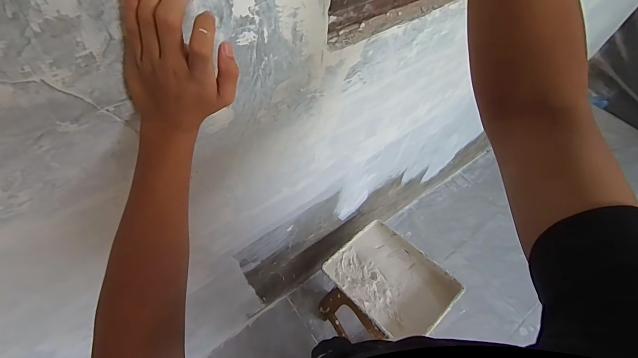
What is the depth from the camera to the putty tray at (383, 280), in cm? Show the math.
Edge pixels: (333, 255), (430, 332)
True size across the view ≈ 39.3 cm
Size in the image = √((430 - 333)² + (332 - 255)²) = 124 px
Focal length ≈ 310 px
Depth = focal length × true size / size in the image = 310 × 39.3 / 124 = 98.2 cm
